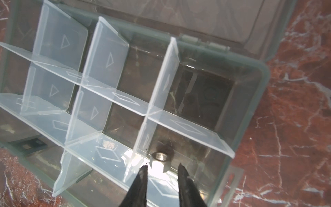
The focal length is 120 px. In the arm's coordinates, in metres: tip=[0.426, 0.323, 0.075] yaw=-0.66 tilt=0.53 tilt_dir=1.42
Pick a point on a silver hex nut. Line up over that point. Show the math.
Silver hex nut: pixel (159, 159)
Going straight down, the gripper lands at: (172, 145)
Offset right in the picture ≈ -0.012 m
Offset up in the picture ≈ -0.013 m
Picture right, in the arm's axes = (cos(yaw), sin(yaw)) = (cos(-0.66), sin(-0.66)) = (0.790, -0.613)
Picture up, in the arm's axes = (-sin(yaw), cos(yaw)) = (0.613, 0.790)
Move = offset right × picture right + offset up × picture up = -0.012 × (0.790, -0.613) + (-0.013) × (0.613, 0.790) = (-0.017, -0.003) m
Target = tip + move = (0.426, 0.323) + (-0.017, -0.003) = (0.409, 0.320) m
Distance to move = √((-0.017)² + (-0.003)²) = 0.017 m
Lined up before moving (within 0.02 m)? 0.017 < 0.02, so yes
